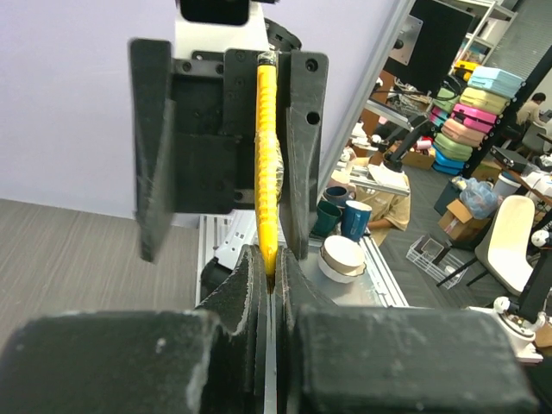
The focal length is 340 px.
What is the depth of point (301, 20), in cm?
68.7
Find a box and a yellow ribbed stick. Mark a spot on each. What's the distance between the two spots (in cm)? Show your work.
Box: at (459, 223), depth ≈ 315.7 cm
Yellow ribbed stick: at (267, 146), depth ≈ 15.1 cm
Gap across the image ≈ 172.4 cm
Depth gap = 315.7 − 15.1 = 300.6 cm
Straight-line distance = √(gap across the image² + depth gap²) = √(172.4² + 300.6²) = 346.5 cm
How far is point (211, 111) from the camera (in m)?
0.210
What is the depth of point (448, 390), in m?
0.029
